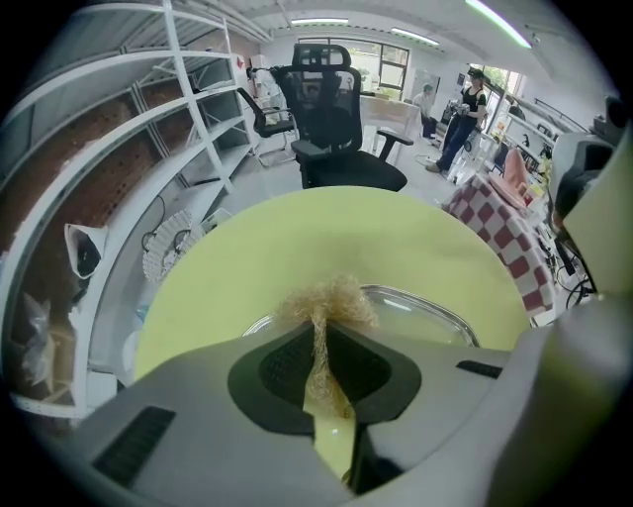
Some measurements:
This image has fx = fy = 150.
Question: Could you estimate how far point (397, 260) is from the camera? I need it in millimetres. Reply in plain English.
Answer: Somewhere near 173 mm.

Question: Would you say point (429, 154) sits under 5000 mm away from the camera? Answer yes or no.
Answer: Yes

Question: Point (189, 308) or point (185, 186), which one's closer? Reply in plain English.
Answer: Closer: point (189, 308)

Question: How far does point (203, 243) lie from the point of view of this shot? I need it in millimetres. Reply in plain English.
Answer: 193 mm.

